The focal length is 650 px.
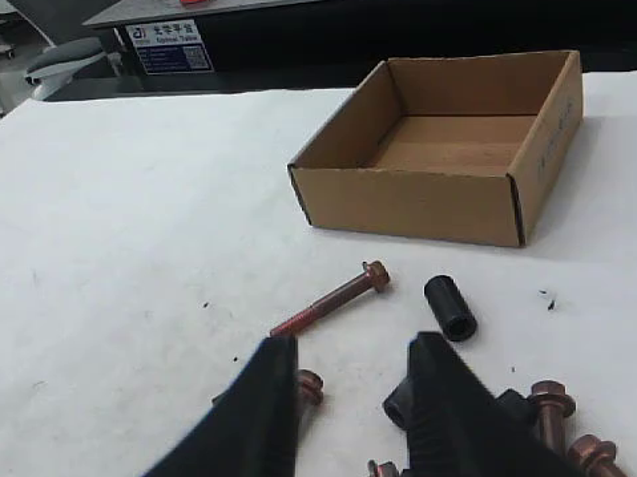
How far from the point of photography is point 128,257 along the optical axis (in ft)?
1.60

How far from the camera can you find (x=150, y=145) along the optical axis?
2.105 feet

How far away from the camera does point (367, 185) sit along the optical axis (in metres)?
0.40

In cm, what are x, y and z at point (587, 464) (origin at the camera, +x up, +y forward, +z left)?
(-8.5, 24.9, -10.2)

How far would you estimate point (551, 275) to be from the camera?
0.35m

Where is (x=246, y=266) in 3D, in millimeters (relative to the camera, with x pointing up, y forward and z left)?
(-18, 434, 47)

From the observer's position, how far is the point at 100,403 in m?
0.37

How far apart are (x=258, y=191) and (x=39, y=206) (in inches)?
8.67

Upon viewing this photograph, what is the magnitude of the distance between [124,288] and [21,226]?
0.584ft

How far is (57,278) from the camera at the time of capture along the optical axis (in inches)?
19.28

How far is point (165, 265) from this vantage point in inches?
18.24

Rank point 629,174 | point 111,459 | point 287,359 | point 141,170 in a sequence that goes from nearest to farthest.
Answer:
1. point 287,359
2. point 111,459
3. point 629,174
4. point 141,170

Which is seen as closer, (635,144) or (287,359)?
(287,359)

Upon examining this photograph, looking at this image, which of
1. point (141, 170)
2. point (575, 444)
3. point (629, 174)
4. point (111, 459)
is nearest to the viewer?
point (575, 444)

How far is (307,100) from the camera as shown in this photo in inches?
24.70

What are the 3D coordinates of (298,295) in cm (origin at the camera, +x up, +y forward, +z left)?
(-3.4, 39.4, 1.2)

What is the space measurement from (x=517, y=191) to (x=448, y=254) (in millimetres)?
58

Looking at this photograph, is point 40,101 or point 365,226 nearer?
point 365,226

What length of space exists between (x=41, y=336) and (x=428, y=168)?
28.3 centimetres

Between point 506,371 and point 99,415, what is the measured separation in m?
0.21

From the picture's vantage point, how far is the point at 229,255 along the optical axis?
17.72 inches

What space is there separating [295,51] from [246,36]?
68 mm
